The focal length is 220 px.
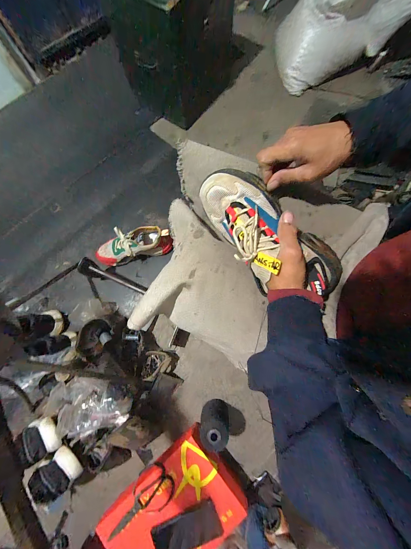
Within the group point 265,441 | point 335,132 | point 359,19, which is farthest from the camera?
point 359,19

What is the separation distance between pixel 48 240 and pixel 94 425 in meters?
0.734

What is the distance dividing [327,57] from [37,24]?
3.973 ft

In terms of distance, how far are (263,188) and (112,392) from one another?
0.648 m

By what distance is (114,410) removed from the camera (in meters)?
0.592

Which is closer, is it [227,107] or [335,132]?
[335,132]

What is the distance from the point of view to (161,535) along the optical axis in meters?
0.518

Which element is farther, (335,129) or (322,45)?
(322,45)

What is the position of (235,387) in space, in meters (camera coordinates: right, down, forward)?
(0.097, 0.366, 0.708)

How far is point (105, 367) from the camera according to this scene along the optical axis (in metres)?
0.644

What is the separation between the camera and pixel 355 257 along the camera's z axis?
1.208ft

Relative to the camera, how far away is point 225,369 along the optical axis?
0.727m

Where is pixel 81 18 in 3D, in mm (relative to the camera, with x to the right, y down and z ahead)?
(-548, -1125, 957)

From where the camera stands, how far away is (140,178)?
3.018 ft

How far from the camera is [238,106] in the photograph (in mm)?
990

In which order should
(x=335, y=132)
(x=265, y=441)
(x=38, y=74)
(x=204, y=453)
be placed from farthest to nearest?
(x=38, y=74) → (x=265, y=441) → (x=204, y=453) → (x=335, y=132)

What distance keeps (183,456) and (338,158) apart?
0.722 meters

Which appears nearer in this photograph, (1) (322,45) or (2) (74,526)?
(2) (74,526)

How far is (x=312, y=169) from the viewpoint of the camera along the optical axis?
30.5 cm

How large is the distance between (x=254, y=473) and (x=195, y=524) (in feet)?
0.640

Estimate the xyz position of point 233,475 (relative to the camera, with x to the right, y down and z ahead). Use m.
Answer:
(0.075, 0.525, 0.569)

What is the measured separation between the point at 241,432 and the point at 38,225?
1.067 m

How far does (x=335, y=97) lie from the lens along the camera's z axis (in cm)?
97.9
